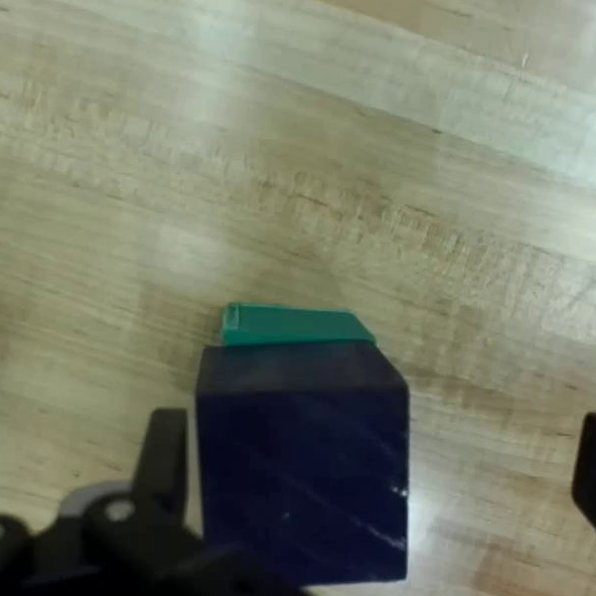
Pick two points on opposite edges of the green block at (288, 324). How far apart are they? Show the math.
True size ≈ 4.6 cm
Opposite edges: (222, 324), (363, 324)
Size in pixels = 363 - 222 = 141 px
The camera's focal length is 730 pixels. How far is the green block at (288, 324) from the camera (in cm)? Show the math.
Distance from the camera = focal length · true size / size in pixels = 730 · 4.6 / 141 = 23.8 cm
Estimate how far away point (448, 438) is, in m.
0.27
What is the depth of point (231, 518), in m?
0.17
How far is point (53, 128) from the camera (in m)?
0.24
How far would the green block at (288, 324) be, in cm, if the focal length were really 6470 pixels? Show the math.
Distance from the camera = focal length · true size / size in pixels = 6470 · 4.6 / 141 = 211.1 cm
